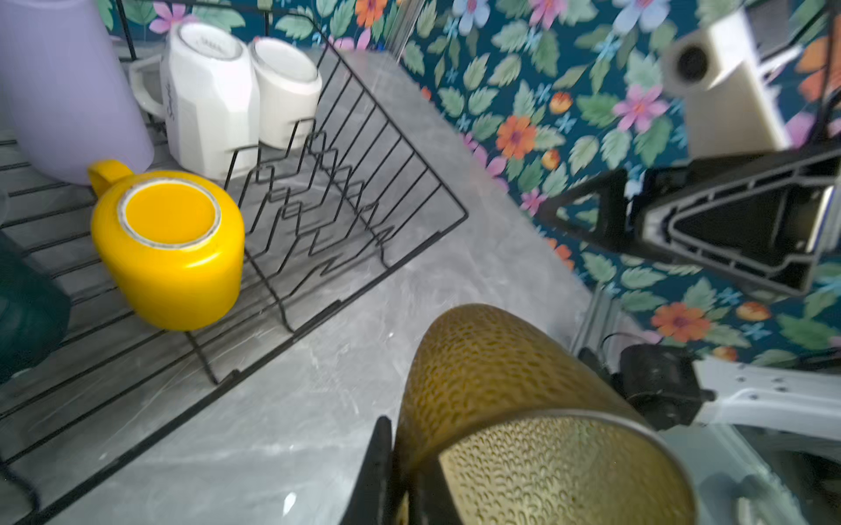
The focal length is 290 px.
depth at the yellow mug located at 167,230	18 centimetres
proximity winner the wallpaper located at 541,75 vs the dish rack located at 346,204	The dish rack
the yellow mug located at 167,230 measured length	11 centimetres
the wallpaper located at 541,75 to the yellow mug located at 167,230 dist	66 centimetres
